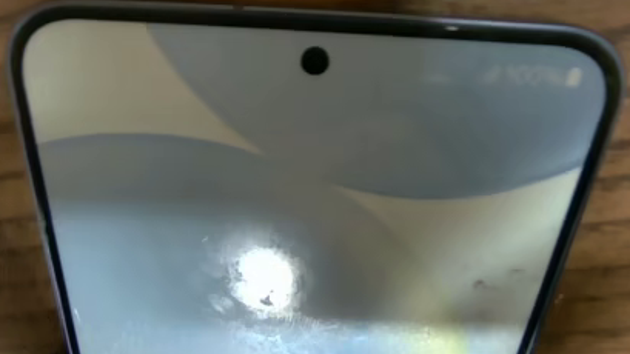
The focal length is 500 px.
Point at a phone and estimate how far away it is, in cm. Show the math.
Pixel: (313, 170)
Edge pixels: (43, 240), (570, 240)
Size in the image = 570 - 43 = 527 px
True size ≈ 8.0 cm
Distance from the camera = focal length × true size / size in the image = 500 × 8.0 / 527 = 7.6 cm
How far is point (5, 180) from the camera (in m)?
0.08
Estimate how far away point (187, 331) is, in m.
0.08
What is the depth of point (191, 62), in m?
0.06
